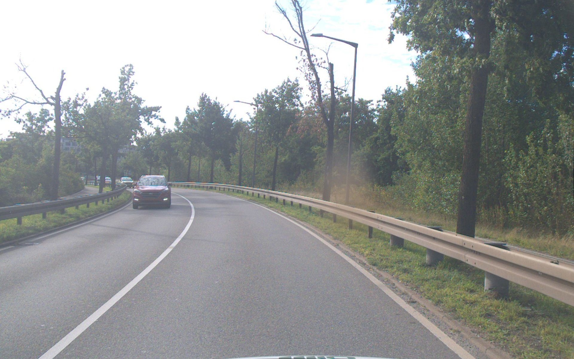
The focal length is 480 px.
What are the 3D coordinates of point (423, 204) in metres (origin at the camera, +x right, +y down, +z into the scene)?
(5.64, 1.14, 20.71)

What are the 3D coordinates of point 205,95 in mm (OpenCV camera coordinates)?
(-9807, -8852, 55110)

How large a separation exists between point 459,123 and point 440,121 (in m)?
4.72

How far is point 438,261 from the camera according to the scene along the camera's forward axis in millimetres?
7768

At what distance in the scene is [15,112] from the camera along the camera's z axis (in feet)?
60.9

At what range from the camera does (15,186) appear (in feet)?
91.2

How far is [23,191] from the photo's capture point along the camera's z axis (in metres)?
28.0

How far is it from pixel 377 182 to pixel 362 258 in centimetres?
3572

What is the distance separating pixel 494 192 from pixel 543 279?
14676mm

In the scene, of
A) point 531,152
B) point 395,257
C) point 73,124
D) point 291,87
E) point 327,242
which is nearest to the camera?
point 395,257

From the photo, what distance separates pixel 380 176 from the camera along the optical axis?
1753 inches

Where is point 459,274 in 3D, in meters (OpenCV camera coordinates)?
(2.38, 1.32, 6.85)

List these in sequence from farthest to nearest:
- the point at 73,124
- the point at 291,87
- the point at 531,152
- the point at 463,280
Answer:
the point at 291,87 → the point at 73,124 → the point at 531,152 → the point at 463,280

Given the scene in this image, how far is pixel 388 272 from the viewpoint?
762 centimetres

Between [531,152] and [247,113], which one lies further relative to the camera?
[247,113]

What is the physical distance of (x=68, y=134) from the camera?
91.2ft

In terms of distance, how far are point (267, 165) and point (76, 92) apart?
37338 millimetres

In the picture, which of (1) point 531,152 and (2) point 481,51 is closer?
(2) point 481,51

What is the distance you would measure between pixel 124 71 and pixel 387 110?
23.4 meters

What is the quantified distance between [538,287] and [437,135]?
1736 centimetres

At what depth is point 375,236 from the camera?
1226 centimetres

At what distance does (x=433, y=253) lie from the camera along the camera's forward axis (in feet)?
25.6

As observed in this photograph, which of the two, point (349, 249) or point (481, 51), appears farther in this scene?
point (349, 249)
